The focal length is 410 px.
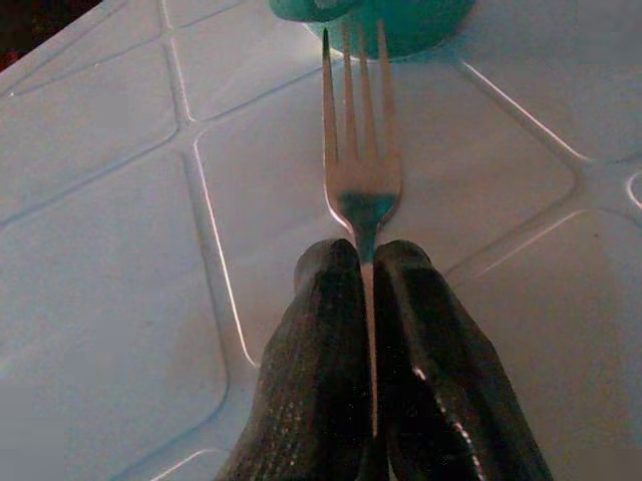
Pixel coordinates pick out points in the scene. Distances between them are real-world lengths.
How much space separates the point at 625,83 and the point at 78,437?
0.603ft

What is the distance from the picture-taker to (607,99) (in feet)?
0.399

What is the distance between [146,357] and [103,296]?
0.087ft

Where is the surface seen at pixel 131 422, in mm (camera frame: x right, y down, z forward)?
(-46, 45, 97)

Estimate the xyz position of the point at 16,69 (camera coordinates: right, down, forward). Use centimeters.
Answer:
(-15.0, -8.2, 19.7)

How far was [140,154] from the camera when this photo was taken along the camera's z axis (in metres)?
0.148

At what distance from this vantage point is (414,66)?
0.140 meters

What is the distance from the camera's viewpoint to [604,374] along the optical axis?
0.085m

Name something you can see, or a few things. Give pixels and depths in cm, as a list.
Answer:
- fork [362, 180]: 12.2 cm

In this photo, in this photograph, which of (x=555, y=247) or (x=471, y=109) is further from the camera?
(x=471, y=109)

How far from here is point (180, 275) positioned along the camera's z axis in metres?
0.117

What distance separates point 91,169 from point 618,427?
0.172 metres

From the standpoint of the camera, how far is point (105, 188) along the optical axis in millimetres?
142

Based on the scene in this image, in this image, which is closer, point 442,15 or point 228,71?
point 442,15

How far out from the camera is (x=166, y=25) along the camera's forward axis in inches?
7.65

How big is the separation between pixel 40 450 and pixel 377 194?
0.357 ft

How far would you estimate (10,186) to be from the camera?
0.151 m
